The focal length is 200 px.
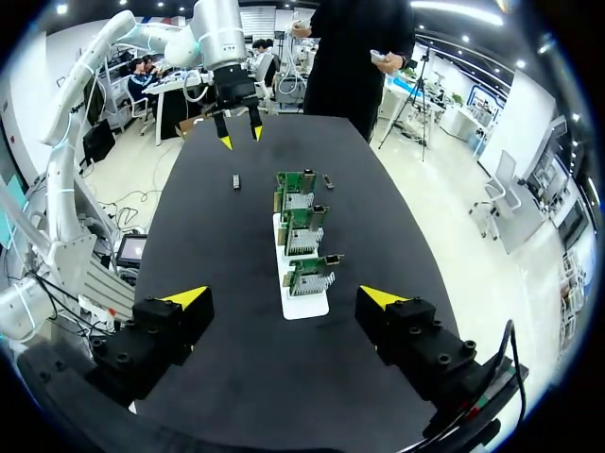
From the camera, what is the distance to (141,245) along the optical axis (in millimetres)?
784

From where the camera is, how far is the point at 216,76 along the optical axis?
1.009 feet

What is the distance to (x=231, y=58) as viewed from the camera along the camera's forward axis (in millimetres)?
281

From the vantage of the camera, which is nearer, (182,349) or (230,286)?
(182,349)

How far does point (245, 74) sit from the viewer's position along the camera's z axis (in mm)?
319

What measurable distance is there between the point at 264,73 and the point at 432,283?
99.24 inches

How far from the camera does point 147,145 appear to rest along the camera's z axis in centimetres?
199.4

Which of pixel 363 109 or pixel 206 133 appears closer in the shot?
pixel 206 133

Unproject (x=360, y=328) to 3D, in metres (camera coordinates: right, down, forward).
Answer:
(0.123, 0.192, 0.302)

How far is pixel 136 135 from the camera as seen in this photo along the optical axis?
2201mm

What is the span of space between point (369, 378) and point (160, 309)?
0.348 metres

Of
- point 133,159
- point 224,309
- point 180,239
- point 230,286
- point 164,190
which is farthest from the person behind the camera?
point 133,159

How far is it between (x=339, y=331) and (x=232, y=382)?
204 mm

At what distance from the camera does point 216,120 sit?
1.233ft

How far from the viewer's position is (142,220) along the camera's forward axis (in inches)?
51.79

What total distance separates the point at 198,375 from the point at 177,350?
0.281 metres

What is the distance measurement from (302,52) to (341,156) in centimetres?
542.2

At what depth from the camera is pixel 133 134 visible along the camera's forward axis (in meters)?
2.233

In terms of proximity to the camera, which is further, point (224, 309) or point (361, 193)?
point (361, 193)

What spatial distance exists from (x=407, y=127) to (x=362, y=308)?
366.9 cm

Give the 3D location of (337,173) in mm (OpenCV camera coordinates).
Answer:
(132, -134, 545)

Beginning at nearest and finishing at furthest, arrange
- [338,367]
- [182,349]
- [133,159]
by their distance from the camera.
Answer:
[182,349] < [338,367] < [133,159]

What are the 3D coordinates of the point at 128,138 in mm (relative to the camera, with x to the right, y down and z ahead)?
(-2594, -1311, 2178)
